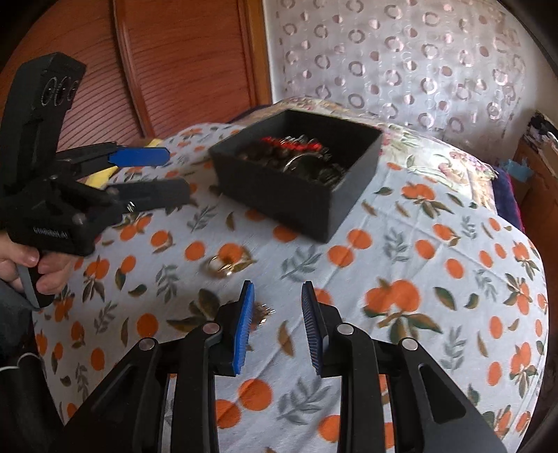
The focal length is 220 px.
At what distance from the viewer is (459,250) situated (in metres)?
0.149

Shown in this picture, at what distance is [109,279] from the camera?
163 mm

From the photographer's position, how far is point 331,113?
3.475 ft

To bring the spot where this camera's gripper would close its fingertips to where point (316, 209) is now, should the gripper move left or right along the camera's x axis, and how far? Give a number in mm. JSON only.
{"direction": "right", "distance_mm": 26}

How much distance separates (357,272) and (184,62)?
106.4cm

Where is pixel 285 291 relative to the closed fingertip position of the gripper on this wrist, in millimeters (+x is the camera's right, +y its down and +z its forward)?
(4, 3, 19)

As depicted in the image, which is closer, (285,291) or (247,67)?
(285,291)

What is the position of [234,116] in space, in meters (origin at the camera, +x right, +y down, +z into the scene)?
(-0.248, -0.682, 1.085)

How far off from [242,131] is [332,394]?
23.7 centimetres

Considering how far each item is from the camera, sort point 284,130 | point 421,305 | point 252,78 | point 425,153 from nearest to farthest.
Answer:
point 421,305
point 284,130
point 425,153
point 252,78

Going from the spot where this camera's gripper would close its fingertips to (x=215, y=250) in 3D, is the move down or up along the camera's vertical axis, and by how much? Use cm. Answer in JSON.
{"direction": "up", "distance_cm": 2.4}

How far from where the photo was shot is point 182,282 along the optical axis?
0.520ft

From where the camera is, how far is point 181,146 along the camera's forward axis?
33.3 cm

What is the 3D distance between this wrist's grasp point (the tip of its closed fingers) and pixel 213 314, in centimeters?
5.1

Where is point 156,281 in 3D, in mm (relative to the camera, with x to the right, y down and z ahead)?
(-103, 40, 160)

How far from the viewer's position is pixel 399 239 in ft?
0.544

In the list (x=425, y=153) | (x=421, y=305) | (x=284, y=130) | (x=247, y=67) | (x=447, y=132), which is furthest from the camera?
(x=447, y=132)

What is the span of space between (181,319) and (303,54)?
2231mm

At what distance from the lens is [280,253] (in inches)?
6.68

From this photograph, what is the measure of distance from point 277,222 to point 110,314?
0.582 ft

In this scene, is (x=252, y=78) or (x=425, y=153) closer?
(x=425, y=153)

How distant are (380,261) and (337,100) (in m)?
2.048

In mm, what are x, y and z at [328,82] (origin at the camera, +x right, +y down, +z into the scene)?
(472, -1418, 1587)

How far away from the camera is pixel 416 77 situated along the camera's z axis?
1.102 m

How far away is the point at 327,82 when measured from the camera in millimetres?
1590

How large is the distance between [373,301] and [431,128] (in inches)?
78.13

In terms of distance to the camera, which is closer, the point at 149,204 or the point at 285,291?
the point at 149,204
